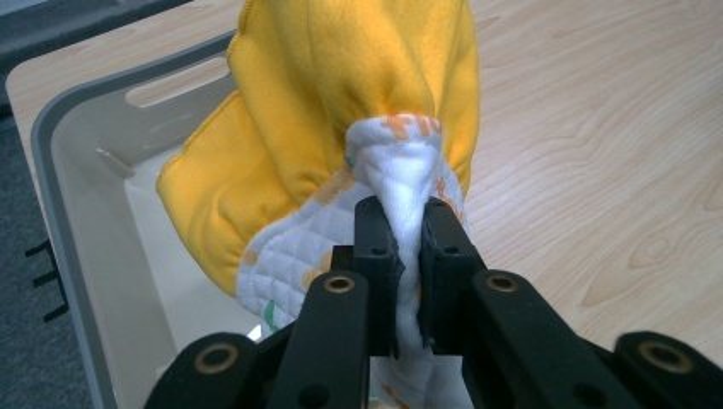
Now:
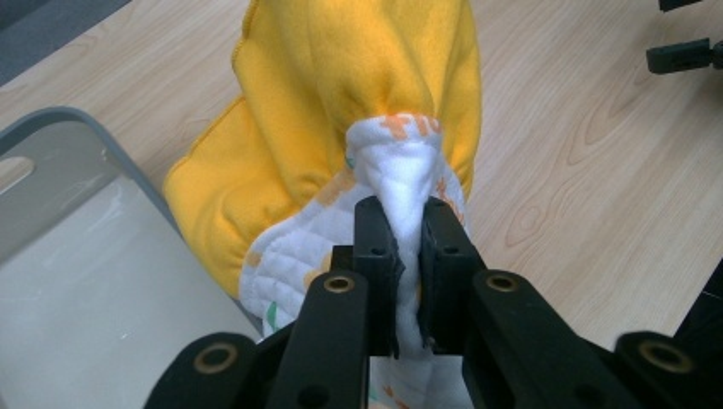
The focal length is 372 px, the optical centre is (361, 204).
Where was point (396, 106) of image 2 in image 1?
moved
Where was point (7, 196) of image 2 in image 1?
[201, 91]
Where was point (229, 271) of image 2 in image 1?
moved
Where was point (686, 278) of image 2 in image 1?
out of view
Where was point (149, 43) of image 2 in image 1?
out of view
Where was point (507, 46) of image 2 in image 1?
[661, 85]
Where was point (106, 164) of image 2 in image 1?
hidden
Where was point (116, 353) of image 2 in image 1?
hidden
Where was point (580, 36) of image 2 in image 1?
out of view
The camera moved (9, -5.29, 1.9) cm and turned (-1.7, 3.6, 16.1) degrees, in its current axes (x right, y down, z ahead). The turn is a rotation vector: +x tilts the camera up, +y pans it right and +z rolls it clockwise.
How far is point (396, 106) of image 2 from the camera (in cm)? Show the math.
Match in image 1: it moved, so can't triangulate
Estimated depth ≈ 9.3 cm
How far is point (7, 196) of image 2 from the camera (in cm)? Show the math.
Match in image 1: (201, 91)
Lens distortion: small
Corrected for the turn = (201, 91) rotated by (1.7, -3.6, -16.1) degrees = (143, 129)
Shift in x = 143 − 7 = 136 px
Pixels from centre = 143 − 361 = -218 px
Depth = (focal length × move right − pixels from centre × move ahead) / shift = (372 × 9 − (-218) × 1.9) / 136 = (3348 − (-414.2)) / 136 = 3762.2 / 136 = 27.7 cm
